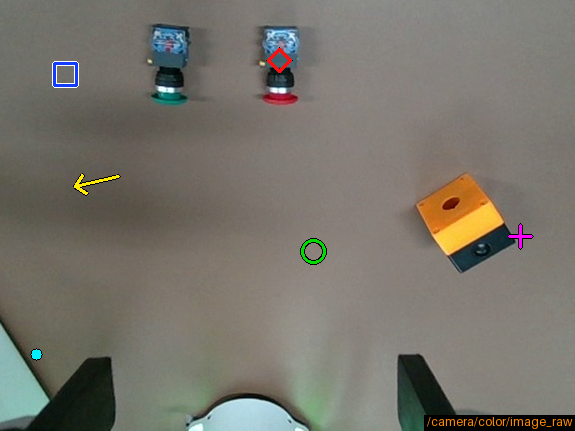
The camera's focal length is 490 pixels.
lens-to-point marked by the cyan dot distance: 70.7 cm.
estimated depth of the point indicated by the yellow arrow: 57.7 cm.
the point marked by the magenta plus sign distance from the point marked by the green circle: 26.6 cm.
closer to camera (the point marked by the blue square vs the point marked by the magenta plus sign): The point marked by the blue square.
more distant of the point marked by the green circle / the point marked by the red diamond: The point marked by the green circle.
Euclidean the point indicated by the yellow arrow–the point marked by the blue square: 13.6 cm.
